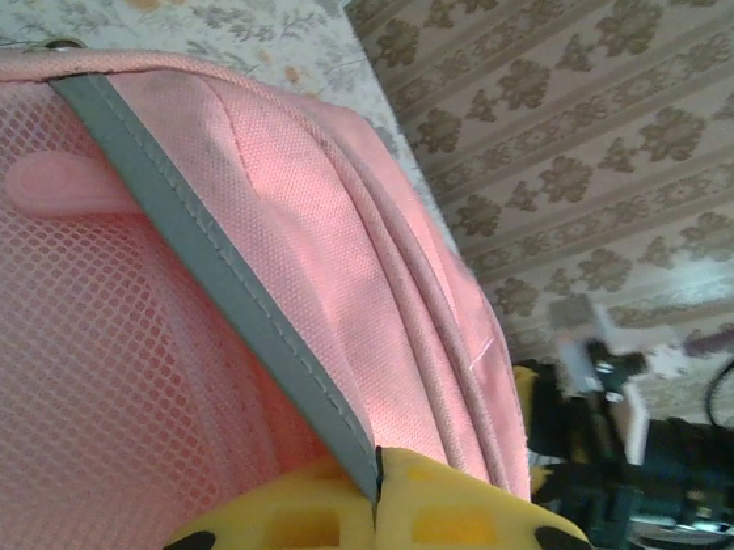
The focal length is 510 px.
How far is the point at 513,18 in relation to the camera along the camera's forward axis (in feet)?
2.201

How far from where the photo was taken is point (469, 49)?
27.95 inches

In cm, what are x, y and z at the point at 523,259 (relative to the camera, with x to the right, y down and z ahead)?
(23.7, -2.3, 77.4)

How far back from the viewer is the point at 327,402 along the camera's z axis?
82 mm

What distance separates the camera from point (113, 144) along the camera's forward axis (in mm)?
95

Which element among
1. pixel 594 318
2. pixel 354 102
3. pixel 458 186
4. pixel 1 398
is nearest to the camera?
pixel 1 398

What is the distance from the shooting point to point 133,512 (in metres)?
0.097

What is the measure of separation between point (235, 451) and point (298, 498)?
3.7 centimetres

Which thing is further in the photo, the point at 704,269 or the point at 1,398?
the point at 704,269

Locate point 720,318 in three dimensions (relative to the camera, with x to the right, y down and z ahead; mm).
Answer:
(469, 58, 672)

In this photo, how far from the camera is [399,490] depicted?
0.073m

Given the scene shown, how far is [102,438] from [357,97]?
612mm

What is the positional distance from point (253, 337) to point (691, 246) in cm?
72.6

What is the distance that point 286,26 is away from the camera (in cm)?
58.1

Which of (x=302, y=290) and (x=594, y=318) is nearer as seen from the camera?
(x=302, y=290)

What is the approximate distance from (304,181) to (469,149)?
0.671 metres

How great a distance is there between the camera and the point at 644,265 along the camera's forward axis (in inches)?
27.36
